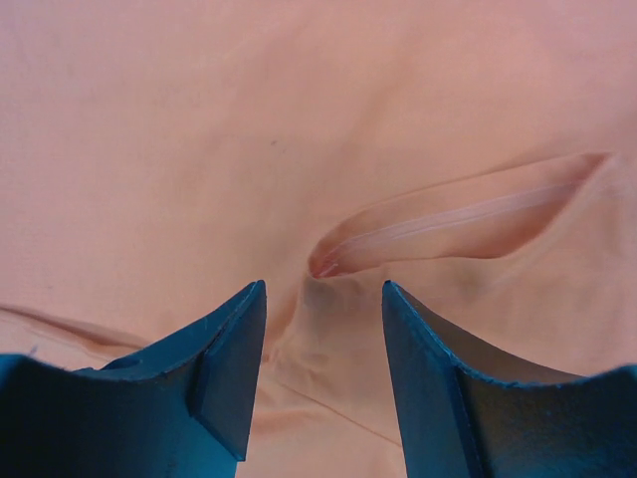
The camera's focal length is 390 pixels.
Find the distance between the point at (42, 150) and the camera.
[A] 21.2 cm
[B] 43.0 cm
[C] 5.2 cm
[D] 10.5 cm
A

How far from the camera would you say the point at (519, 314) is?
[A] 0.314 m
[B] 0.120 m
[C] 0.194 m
C

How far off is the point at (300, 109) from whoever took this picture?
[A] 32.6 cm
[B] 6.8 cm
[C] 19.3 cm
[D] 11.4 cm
C

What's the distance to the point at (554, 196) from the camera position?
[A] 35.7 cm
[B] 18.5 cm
B

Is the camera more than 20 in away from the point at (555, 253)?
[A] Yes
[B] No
B

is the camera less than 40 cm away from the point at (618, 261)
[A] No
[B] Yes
B

